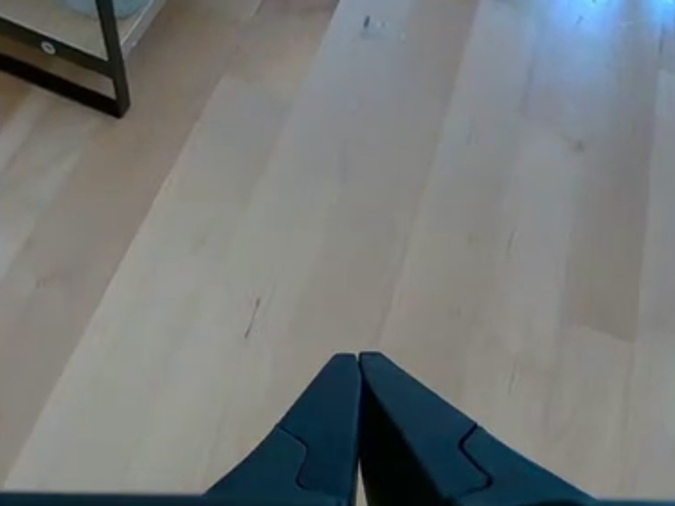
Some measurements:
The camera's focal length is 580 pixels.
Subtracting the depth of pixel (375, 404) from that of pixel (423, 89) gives 30.6 cm.
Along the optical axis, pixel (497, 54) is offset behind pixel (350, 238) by 8.8 cm.
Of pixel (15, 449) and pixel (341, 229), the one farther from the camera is pixel (341, 229).
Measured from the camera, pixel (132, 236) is 30.2 cm away.
